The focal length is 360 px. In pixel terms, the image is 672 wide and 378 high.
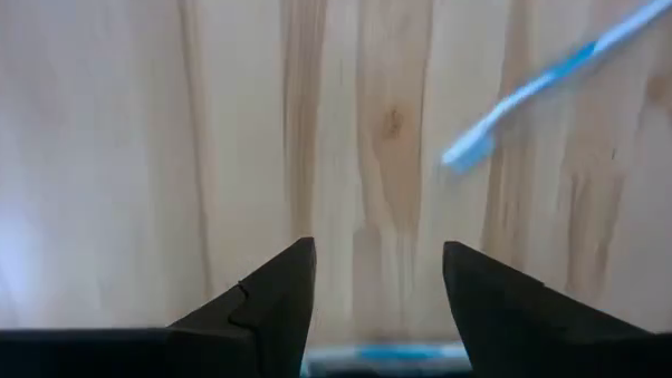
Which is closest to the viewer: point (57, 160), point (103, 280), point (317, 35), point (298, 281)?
point (298, 281)

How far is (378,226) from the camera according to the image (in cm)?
23.8

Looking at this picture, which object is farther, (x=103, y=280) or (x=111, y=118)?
(x=103, y=280)

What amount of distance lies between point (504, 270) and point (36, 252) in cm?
29.0

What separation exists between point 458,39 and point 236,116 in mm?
138

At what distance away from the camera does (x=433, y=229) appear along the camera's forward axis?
0.780ft

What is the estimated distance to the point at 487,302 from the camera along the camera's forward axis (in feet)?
0.256

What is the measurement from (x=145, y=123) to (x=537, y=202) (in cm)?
25.2

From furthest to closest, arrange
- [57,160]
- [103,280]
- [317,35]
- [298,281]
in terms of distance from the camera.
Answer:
[103,280] > [57,160] > [317,35] > [298,281]

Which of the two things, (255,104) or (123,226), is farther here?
(123,226)

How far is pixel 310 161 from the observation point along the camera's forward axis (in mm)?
227

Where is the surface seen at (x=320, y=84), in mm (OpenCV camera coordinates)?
(-9, -62, 214)

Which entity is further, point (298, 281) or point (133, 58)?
point (133, 58)

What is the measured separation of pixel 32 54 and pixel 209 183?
0.398 feet

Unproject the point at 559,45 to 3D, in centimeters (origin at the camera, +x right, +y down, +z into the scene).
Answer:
(13.1, -8.4, 20.6)

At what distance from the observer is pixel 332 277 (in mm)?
248

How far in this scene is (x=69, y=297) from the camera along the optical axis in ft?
0.834

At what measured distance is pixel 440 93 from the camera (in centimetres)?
21.5

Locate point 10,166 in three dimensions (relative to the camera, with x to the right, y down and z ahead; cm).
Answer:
(-20.3, -1.4, 23.0)

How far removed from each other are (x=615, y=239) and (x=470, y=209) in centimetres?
10.5

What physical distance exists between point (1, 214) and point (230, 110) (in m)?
0.167

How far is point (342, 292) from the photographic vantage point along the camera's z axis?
25.1cm

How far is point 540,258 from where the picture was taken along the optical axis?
242mm
